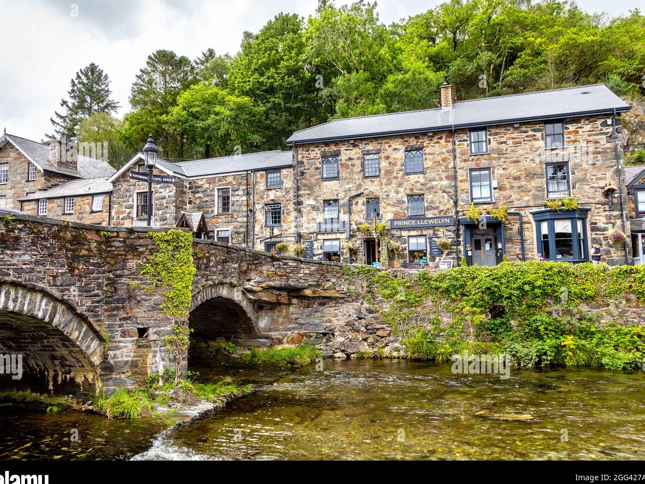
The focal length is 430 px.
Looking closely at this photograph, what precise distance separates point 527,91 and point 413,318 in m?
29.2

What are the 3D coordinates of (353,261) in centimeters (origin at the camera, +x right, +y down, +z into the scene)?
(180, 111, 2507)

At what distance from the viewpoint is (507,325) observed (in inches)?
616

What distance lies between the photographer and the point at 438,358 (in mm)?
15911

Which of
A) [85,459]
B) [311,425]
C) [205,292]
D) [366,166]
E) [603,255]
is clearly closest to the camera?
[85,459]

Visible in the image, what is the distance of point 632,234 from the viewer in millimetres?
24972

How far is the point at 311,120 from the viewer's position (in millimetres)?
44072

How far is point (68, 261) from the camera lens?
862cm

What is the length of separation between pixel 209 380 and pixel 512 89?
38128 mm

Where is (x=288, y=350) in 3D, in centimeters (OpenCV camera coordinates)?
(-126, 408, 1610)

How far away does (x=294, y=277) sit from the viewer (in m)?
16.2

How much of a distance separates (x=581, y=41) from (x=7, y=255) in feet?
142

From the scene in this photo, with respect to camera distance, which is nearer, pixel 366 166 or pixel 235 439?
pixel 235 439

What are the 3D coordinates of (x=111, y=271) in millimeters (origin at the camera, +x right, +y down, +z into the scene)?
(-4600, 642, 9379)

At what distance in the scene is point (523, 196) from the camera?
23401mm

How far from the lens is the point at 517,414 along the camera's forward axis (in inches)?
363

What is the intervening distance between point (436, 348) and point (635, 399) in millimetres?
6648

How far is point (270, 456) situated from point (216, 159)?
28.1 m

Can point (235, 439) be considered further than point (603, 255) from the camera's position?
No

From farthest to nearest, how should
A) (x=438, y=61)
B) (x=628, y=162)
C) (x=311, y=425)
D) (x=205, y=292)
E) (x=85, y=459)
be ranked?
(x=438, y=61) → (x=628, y=162) → (x=205, y=292) → (x=311, y=425) → (x=85, y=459)

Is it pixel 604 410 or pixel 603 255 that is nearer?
pixel 604 410

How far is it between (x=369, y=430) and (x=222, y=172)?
2416 cm

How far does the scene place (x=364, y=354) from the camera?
16754 millimetres
